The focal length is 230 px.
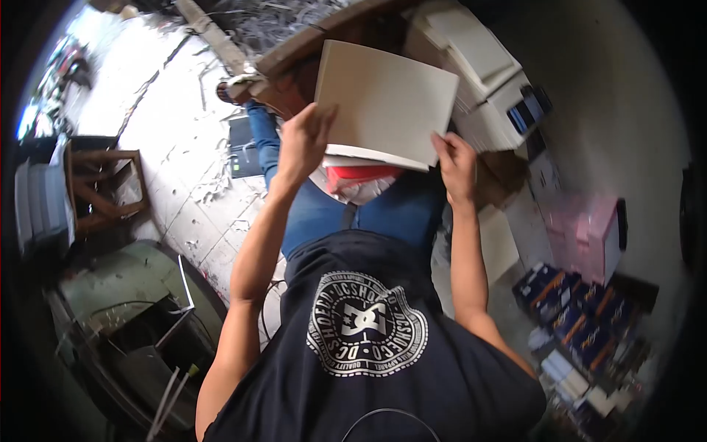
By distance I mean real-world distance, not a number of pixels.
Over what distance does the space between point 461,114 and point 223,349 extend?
0.885 meters

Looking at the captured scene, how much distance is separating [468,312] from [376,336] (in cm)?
21.0

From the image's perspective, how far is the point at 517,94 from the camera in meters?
0.445

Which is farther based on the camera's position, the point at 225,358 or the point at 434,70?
the point at 434,70

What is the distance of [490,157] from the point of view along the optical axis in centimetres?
105.0

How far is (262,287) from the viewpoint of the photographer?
357mm

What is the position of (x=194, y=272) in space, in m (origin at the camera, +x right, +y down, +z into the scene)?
(-0.984, 0.327, 1.122)

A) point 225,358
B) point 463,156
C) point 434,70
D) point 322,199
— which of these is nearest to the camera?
point 225,358

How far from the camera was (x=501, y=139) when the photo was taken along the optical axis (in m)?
0.538

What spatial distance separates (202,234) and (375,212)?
1.133 meters

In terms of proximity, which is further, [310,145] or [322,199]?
[322,199]

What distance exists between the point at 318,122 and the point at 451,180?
221mm

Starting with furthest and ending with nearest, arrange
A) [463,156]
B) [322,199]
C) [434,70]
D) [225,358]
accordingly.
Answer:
1. [322,199]
2. [463,156]
3. [434,70]
4. [225,358]

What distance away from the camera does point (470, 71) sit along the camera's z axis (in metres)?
0.433

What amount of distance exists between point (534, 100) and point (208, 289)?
1687 mm

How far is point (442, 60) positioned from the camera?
48.9 cm

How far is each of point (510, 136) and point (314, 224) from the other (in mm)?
593

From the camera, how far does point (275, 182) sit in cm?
30.4

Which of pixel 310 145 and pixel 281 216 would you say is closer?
pixel 310 145

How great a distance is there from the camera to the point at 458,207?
1.146 feet

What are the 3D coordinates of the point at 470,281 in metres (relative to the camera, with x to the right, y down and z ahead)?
(0.217, 0.114, 0.368)

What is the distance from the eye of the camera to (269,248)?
0.332m

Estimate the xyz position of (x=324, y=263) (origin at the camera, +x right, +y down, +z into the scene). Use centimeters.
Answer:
(-5.7, 8.7, 44.3)
